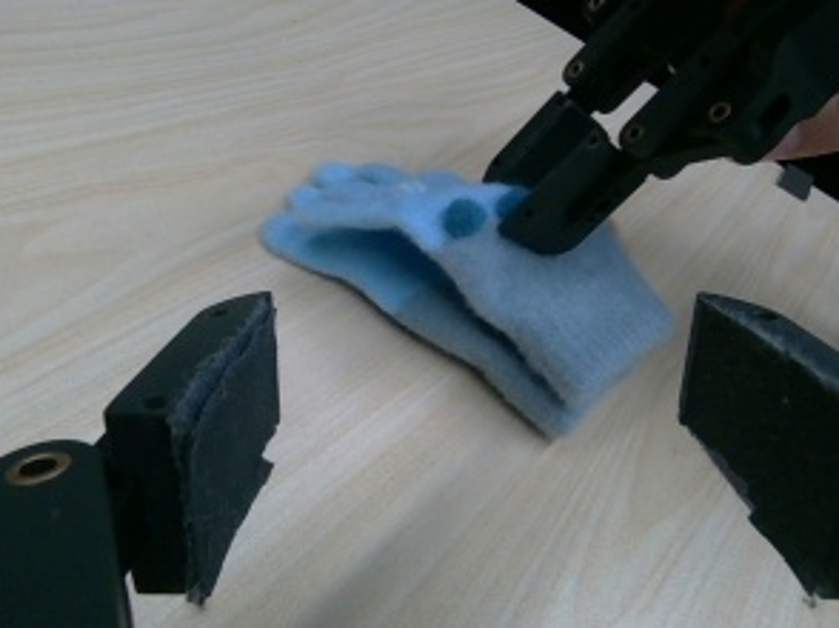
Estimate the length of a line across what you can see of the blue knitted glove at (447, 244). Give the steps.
Physical size ≈ 13.5 cm
Edge pixels: (326, 163), (632, 368)
Apparent size = √((632 - 326)² + (368 - 163)²) = 368 px
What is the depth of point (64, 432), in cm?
14.5
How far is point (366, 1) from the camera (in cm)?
39.7
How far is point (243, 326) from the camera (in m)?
0.085
